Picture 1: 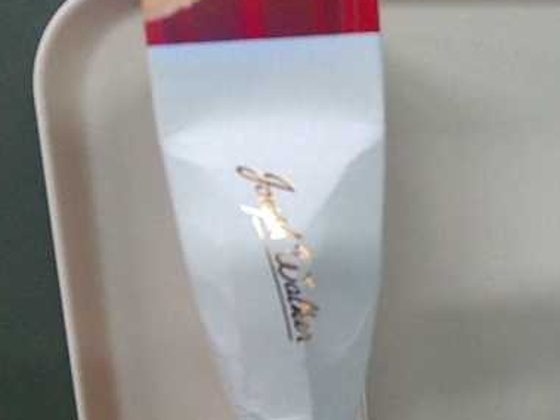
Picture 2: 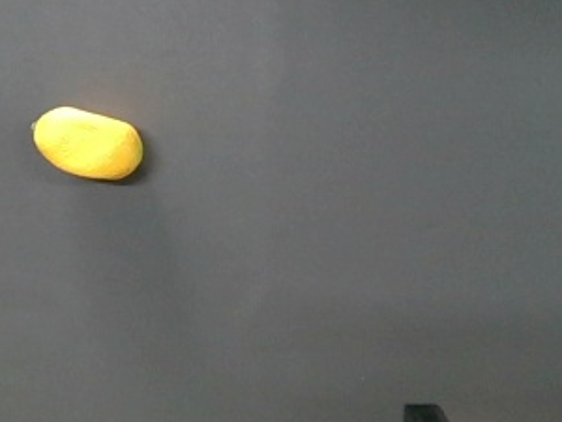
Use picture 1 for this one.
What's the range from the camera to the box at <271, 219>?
Somewhere near 92 mm.
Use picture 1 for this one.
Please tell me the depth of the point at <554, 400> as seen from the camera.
198 mm, roughly.
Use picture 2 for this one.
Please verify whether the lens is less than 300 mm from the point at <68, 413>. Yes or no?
no
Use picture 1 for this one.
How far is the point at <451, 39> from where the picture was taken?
Somewhere near 187 mm.
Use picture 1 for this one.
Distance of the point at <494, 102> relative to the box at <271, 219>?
I'd say 126 mm.
